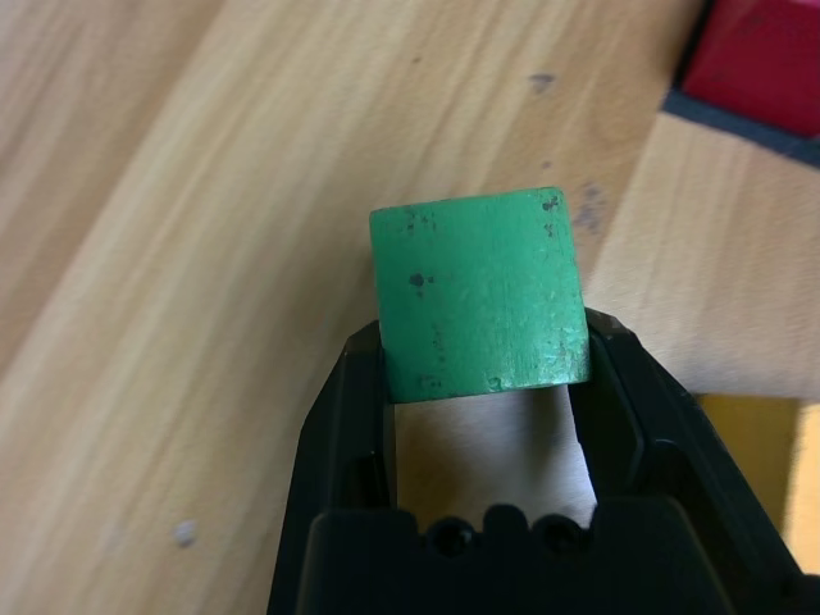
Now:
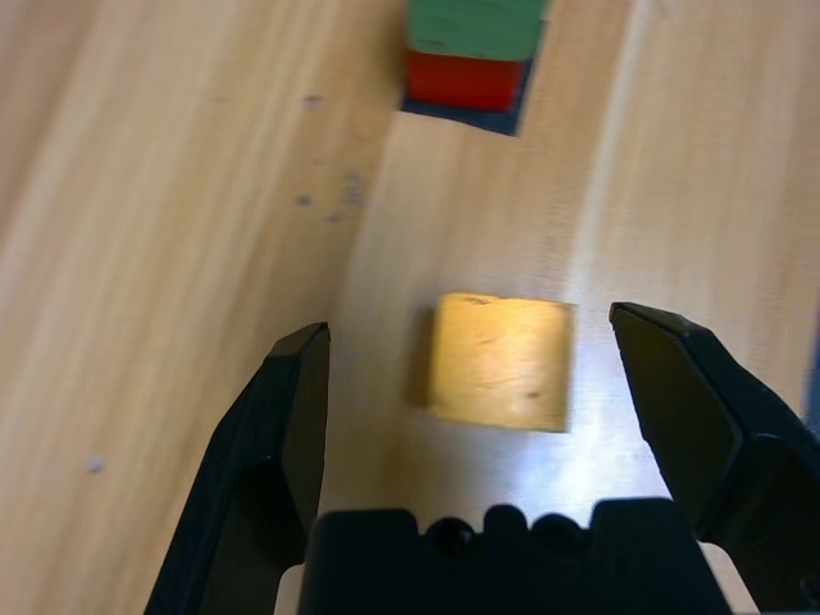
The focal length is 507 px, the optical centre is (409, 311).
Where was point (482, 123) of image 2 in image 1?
[779, 147]
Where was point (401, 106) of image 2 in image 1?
[665, 106]
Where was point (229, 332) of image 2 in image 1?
hidden
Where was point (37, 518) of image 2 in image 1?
[97, 594]
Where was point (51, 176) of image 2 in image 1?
[180, 126]
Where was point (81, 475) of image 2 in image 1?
[164, 545]
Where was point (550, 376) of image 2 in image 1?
out of view
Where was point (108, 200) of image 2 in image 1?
[250, 170]
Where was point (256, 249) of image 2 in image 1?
hidden
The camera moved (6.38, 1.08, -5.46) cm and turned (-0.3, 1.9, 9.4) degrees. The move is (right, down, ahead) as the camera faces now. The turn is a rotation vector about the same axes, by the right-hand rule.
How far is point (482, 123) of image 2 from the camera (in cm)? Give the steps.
Same point in image 1: (779, 147)
Lens distortion: small
Without the rotation = (779, 147) rotated by (0.3, -1.9, -9.4) degrees = (724, 92)
Shift in x = 724 − 482 = 242 px
Pixels from centre = 724 − 409 = 315 px
Depth = (focal length × move right − pixels from centre × move ahead) / shift = (507 × 6.38 − 315 × (-5.46)) / 242 = (3234.66 − (-1719.9)) / 242 = 4954.56 / 242 = 20.5 cm
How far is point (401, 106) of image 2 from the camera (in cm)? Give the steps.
Same point in image 1: (665, 106)
Lens distortion: small
Without the rotation = (665, 106) rotated by (0.3, -1.9, -9.4) degrees = (608, 69)
Shift in x = 608 − 401 = 207 px
Pixels from centre = 608 − 409 = 199 px
Depth = (focal length × move right − pixels from centre × move ahead) / shift = (507 × 6.38 − 199 × (-5.46)) / 207 = (3234.66 − (-1086.54)) / 207 = 4321.2 / 207 = 20.9 cm
